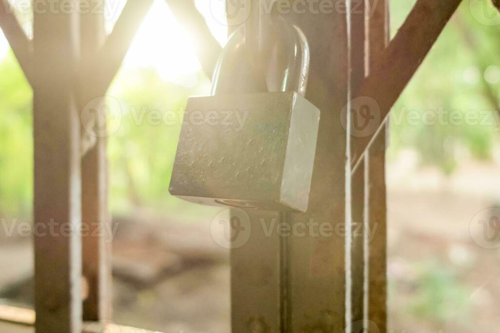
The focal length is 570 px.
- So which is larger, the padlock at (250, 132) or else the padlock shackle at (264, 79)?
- The bigger one is the padlock.
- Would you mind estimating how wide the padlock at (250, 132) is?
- About 5 cm across.
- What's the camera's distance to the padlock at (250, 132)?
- I'd estimate 23 cm.
